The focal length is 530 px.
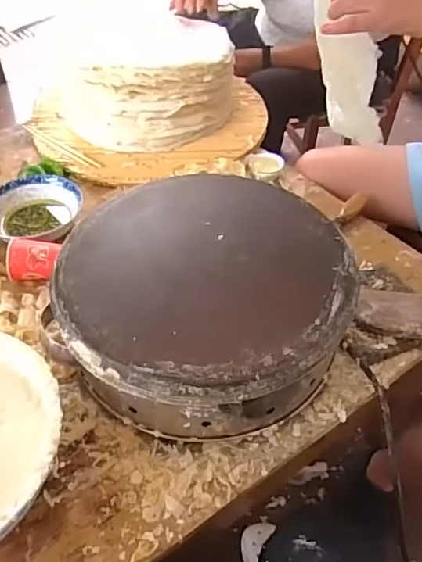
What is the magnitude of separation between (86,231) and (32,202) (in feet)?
1.067

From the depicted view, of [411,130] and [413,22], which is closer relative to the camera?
[413,22]

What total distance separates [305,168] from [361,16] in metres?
0.532

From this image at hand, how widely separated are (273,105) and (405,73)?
1.525 feet

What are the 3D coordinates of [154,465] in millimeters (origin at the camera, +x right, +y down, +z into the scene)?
(-69, 225, 634)

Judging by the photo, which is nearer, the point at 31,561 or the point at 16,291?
the point at 31,561

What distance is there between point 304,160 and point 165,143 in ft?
0.932

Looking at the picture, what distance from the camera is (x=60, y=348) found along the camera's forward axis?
2.113 feet

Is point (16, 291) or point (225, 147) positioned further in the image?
point (225, 147)

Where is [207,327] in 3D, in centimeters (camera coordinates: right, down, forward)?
(-0.4, 5.3, 59.9)

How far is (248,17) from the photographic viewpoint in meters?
1.683

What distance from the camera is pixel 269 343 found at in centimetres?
58.4

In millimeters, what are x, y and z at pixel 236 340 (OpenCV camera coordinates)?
(29, 66, 586)

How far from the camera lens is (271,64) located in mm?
1437

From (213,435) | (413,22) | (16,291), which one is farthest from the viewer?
(16,291)

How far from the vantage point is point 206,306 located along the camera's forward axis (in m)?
0.619

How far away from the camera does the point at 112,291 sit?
635 mm

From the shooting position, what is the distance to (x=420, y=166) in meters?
1.011

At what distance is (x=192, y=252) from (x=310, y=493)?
2.163 ft

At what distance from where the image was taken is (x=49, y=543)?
0.579m

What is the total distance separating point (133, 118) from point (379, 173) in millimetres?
490

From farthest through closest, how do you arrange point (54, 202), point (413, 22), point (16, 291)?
point (54, 202) > point (16, 291) > point (413, 22)

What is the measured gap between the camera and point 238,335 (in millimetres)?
591
